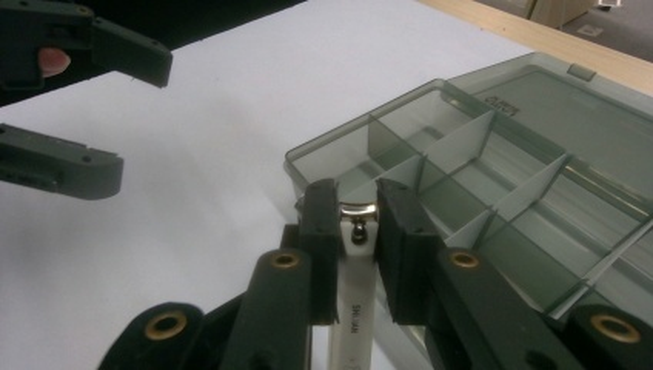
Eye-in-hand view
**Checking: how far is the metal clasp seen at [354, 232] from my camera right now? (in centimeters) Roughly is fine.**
9 centimeters or so.

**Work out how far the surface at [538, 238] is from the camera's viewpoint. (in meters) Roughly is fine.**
0.20 meters, roughly.

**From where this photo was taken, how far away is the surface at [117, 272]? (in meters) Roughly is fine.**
Around 0.20 meters.

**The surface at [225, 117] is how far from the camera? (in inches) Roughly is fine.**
Depth: 11 inches.

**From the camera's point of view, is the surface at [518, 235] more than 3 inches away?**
yes

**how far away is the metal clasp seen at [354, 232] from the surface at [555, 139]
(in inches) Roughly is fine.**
~9 inches

